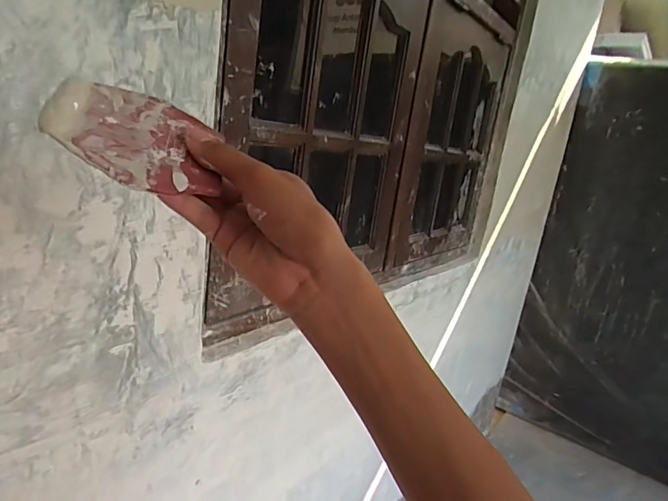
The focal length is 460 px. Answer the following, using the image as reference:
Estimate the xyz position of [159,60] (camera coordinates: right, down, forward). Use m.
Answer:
(-0.175, -0.191, 0.461)

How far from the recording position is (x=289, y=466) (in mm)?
843

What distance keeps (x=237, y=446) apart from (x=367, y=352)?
55.5 centimetres

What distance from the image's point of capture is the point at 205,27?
19.28 inches

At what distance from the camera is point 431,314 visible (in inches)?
48.55

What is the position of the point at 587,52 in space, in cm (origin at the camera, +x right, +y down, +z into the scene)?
(89.6, -70.0, 162.4)

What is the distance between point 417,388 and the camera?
0.856 feet

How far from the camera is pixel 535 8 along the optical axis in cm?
119.0

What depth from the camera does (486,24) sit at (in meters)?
1.072

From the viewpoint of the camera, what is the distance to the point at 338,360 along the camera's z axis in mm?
263

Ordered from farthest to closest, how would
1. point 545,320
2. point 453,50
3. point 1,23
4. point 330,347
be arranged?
point 545,320
point 453,50
point 1,23
point 330,347

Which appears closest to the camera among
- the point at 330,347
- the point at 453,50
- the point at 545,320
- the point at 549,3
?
the point at 330,347

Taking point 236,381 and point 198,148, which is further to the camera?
point 236,381

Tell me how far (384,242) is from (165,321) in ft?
1.805

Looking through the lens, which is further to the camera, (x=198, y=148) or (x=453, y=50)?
(x=453, y=50)

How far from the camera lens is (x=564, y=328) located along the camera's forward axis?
2.276 m

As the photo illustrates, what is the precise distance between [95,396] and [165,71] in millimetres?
356

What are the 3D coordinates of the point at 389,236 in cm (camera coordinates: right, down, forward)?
(12.1, -3.0, 101.2)

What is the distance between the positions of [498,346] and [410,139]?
4.305 ft

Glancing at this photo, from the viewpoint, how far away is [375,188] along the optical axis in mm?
927

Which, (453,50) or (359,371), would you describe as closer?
(359,371)

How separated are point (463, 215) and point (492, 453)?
1136 mm

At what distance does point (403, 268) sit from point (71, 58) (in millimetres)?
836
